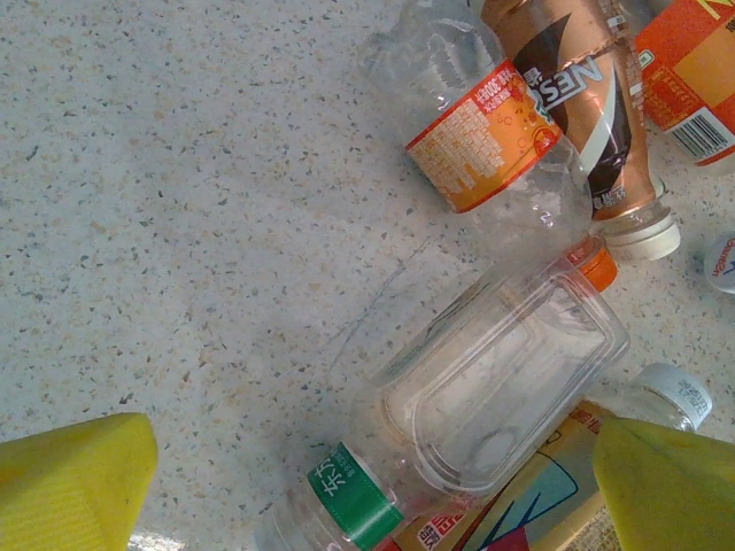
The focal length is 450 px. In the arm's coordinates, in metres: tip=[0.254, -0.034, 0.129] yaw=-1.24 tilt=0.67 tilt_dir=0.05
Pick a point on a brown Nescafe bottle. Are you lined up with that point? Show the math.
Brown Nescafe bottle: at (567, 46)
Where the gripper would land if lowered vertically: (321, 390)
Offset right in the image: about 0.100 m
Offset up in the image: about 0.151 m
Image right, in the arm's axes = (cos(yaw), sin(yaw)) = (cos(-1.24), sin(-1.24)) = (0.325, -0.946)
Image up, in the arm's axes = (-sin(yaw), cos(yaw)) = (0.946, 0.325)
Move = offset right * image right + offset up * image up = 0.100 * (0.325, -0.946) + 0.151 * (0.946, 0.325) = (0.175, -0.046) m
New position = tip + move = (0.254, -0.034) + (0.175, -0.046) = (0.429, -0.080) m
Distance to move = sqrt(0.175^2 + (-0.046)^2) = 0.181 m
Lined up (within 0.02 m)? 0.181 >= 0.02, so no
